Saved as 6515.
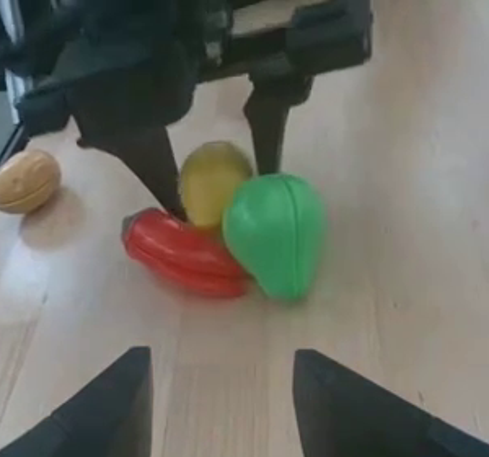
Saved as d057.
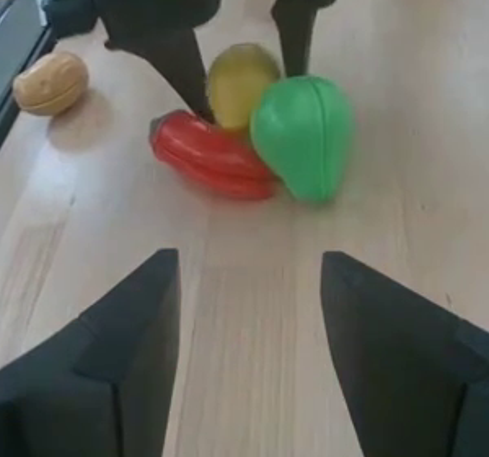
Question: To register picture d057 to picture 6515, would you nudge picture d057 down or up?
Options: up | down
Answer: down

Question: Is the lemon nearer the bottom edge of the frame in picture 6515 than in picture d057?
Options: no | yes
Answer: yes

